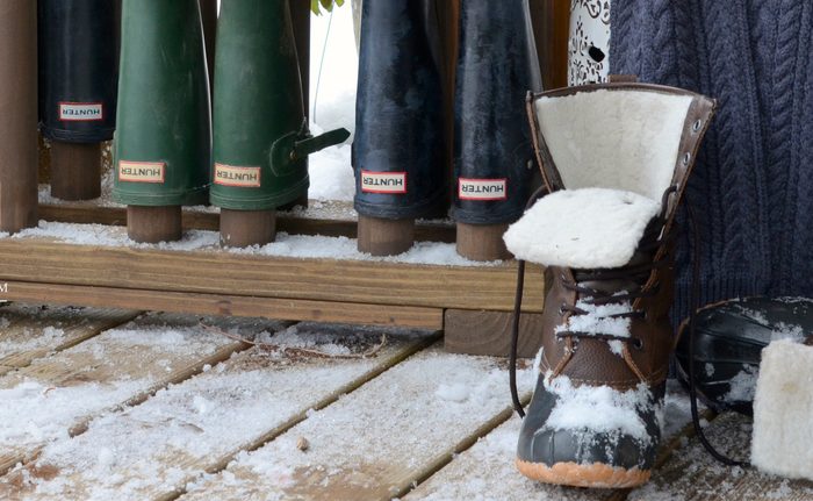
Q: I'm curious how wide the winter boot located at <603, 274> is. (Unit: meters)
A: The winter boot located at <603, 274>: about 0.13 m.
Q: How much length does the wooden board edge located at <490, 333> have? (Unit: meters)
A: 0.09 m end to end.
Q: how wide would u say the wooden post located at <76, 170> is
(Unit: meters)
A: Approximately 0.05 m.
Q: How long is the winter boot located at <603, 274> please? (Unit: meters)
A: 0.33 m, roughly.
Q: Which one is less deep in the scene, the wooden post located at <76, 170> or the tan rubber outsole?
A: The tan rubber outsole is closer.
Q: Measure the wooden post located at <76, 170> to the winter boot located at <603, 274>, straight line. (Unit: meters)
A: 0.65 m or so.
